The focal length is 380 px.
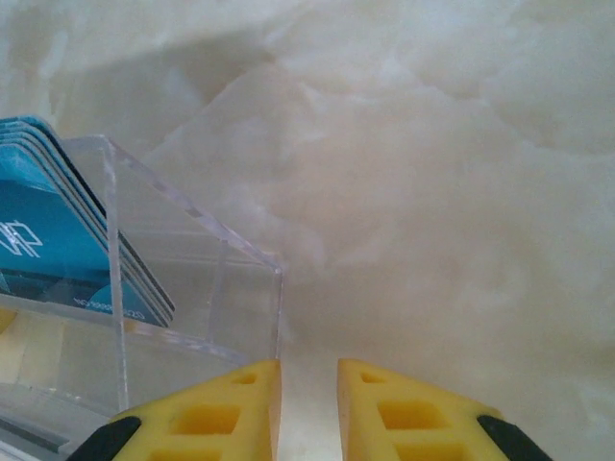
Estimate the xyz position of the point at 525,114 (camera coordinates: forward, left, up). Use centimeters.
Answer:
(9.5, -5.5, 3.0)

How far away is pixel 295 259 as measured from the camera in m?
0.119

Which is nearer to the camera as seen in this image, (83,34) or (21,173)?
(21,173)

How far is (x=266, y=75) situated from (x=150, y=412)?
0.108m

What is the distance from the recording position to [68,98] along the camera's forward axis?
177mm

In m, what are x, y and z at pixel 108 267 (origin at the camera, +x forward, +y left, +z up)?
(0.083, 0.044, -0.007)

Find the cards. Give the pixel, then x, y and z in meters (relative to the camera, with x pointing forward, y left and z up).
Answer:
(47,239), at (0.081, 0.056, -0.001)

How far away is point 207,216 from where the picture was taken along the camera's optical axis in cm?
13.2

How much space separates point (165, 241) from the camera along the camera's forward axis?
0.466 feet

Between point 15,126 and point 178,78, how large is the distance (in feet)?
0.301

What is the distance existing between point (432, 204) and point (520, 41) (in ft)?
0.154

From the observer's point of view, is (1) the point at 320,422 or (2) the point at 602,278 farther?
(1) the point at 320,422

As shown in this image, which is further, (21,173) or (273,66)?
(273,66)

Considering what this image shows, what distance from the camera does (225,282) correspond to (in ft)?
0.421

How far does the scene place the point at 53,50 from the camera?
18.5cm

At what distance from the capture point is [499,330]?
0.094 meters

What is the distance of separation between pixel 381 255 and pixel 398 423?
0.153ft

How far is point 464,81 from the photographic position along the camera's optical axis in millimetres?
102
